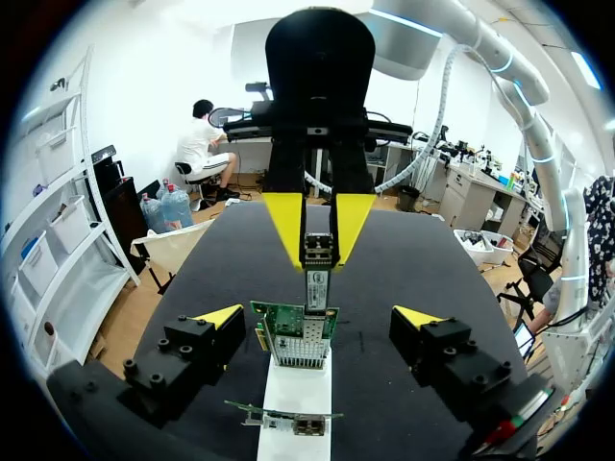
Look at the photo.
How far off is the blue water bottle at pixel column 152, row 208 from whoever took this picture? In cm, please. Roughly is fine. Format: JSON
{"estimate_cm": 131}

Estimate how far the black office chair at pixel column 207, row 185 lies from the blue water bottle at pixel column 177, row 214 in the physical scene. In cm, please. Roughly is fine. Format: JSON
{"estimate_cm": 87}

